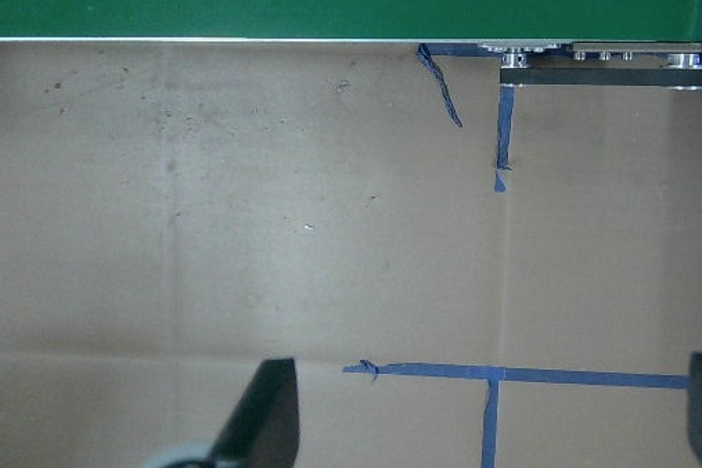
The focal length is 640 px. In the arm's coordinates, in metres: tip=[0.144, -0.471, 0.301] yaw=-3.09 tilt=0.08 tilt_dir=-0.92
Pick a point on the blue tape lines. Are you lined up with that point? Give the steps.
Blue tape lines: pixel (496, 374)
Spot straight below the gripper: (479, 199)
Offset right in the image ≈ 0.010 m
Offset up in the image ≈ -0.133 m
Image right, in the arm's axes = (cos(yaw), sin(yaw)) = (cos(-3.09), sin(-3.09)) = (-0.999, -0.052)
Image up, in the arm's axes = (-sin(yaw), cos(yaw)) = (0.052, -0.999)
Move = offset right · image right + offset up · image up = 0.010 · (-0.999, -0.052) + (-0.133) · (0.052, -0.999) = (-0.017, 0.132) m
New position = tip + move = (0.144, -0.471) + (-0.017, 0.132) = (0.127, -0.339) m
Distance to move = √((-0.017)² + 0.132²) = 0.133 m
Lined up (within 0.02 m)? 0.133 ≥ 0.02, so no
